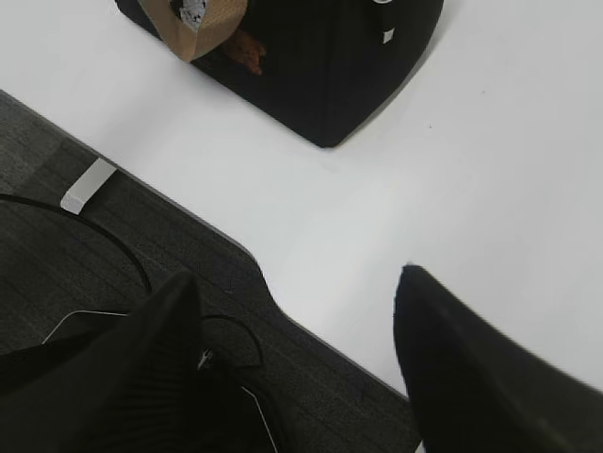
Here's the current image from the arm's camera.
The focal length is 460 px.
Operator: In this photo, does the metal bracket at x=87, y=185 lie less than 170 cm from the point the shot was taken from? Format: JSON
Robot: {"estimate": true}
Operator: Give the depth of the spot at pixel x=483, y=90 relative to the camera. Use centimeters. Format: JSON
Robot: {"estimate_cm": 37.9}
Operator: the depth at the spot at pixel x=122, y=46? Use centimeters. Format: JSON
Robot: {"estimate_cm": 41.5}
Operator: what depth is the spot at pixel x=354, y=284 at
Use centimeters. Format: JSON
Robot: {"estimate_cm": 32.4}
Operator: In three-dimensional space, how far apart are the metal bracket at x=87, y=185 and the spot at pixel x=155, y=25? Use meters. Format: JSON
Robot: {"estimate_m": 0.994}
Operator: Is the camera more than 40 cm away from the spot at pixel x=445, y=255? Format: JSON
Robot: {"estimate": false}
